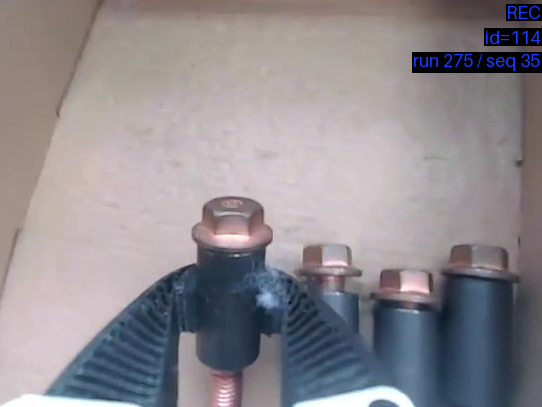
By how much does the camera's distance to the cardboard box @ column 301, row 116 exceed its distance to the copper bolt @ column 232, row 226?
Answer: Close to 65 mm.
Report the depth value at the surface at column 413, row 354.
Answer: 122 mm or so.
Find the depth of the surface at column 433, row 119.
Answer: About 160 mm.
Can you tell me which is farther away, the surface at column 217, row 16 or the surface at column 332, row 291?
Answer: The more distant is the surface at column 217, row 16.
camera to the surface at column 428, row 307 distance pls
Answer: That's 125 mm.
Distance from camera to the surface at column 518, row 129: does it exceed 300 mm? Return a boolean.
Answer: False
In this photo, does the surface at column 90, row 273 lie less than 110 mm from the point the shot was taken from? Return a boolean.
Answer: False
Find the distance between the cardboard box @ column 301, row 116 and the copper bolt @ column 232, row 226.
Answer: Close to 80 mm.
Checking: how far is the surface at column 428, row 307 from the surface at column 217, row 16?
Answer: Around 151 mm, point to point.
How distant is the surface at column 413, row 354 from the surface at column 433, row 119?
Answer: My estimate is 86 mm.
